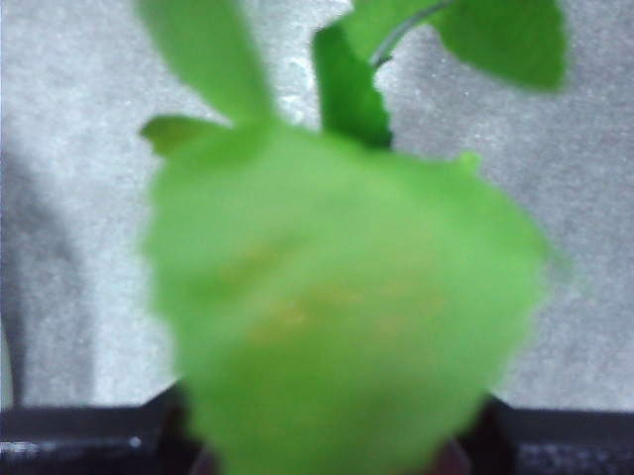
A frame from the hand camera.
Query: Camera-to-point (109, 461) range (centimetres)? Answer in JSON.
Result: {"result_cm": 8.7}
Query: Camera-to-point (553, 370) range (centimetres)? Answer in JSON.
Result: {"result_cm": 13.1}
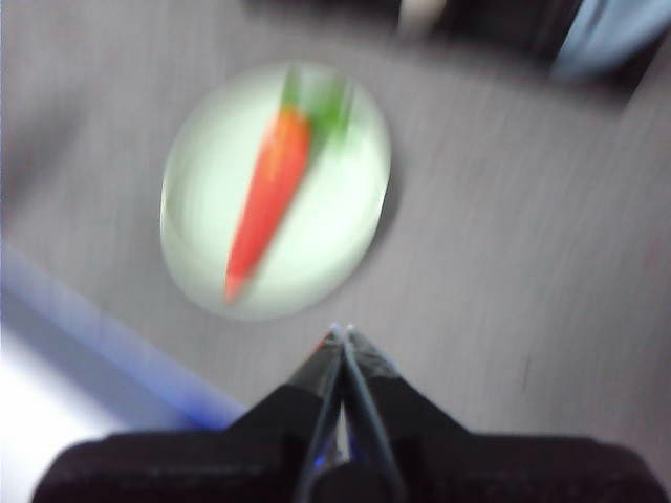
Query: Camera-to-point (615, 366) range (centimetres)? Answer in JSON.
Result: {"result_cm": 33.7}
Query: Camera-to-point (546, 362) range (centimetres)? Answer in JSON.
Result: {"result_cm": 34.5}
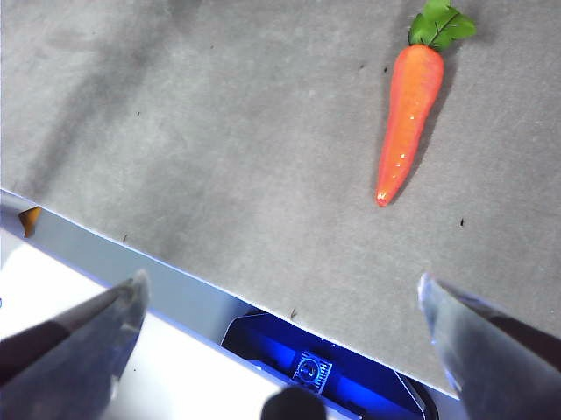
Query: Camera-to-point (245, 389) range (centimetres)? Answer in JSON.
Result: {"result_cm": 34.8}
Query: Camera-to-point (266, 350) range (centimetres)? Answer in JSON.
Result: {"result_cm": 101.1}
